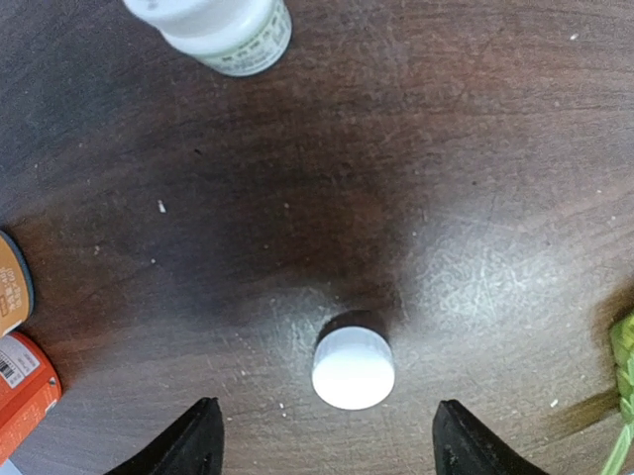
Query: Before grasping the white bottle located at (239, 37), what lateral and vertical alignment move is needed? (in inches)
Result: left: 0.8 inches; up: 4.1 inches
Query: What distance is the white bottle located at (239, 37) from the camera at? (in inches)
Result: about 2.4 inches
